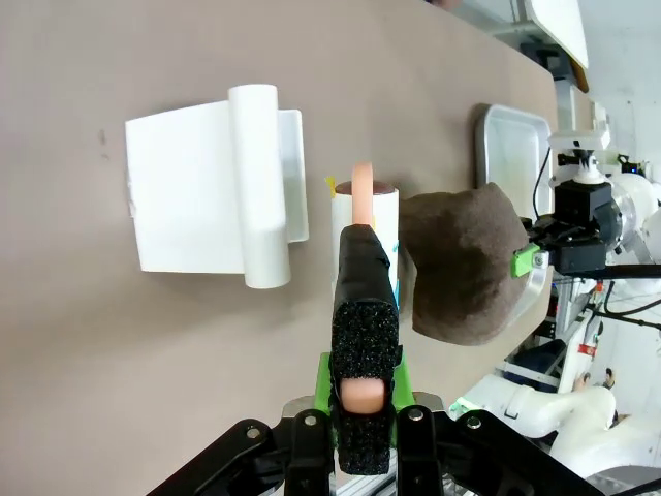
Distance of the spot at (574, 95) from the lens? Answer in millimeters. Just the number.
1348
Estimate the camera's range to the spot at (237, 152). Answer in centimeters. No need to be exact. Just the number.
18
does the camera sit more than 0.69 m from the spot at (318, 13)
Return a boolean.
false
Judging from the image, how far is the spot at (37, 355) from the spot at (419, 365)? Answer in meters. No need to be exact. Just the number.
0.43
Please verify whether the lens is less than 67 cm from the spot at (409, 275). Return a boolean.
true
